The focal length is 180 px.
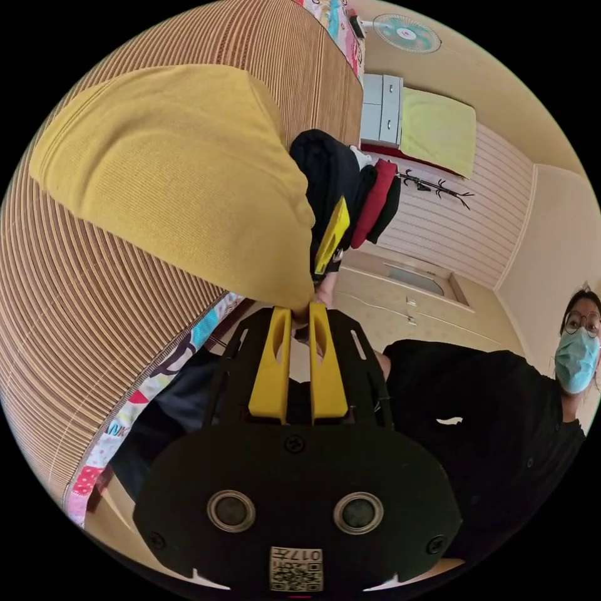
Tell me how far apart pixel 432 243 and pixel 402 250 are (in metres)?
0.478

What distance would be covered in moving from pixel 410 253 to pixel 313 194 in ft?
8.399

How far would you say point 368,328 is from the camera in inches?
50.77

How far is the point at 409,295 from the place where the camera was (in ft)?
5.341

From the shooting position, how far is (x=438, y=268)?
2181 millimetres

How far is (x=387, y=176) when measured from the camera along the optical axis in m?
0.486

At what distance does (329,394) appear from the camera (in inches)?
2.69

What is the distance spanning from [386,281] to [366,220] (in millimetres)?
1389

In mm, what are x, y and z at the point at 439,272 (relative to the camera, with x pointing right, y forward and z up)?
(2100, 2197, 522)

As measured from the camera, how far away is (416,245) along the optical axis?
2198 millimetres

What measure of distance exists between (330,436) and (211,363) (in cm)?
39.1

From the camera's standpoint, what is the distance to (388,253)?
7.937ft

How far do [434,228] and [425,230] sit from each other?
0.468 feet

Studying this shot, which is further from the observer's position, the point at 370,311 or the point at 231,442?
the point at 370,311

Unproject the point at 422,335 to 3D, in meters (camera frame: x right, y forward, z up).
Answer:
(0.952, 1.210, -0.227)

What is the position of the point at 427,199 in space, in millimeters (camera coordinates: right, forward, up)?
(1600, 1678, 1379)

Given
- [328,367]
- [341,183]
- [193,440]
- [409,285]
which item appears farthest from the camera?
[409,285]

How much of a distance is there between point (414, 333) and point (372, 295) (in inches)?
21.37

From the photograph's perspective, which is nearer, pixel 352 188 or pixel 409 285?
pixel 352 188

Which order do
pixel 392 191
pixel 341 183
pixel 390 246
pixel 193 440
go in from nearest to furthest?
pixel 193 440 < pixel 341 183 < pixel 392 191 < pixel 390 246

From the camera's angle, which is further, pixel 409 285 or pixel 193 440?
pixel 409 285

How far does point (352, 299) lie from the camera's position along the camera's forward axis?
61.42 inches

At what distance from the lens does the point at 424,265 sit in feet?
7.386
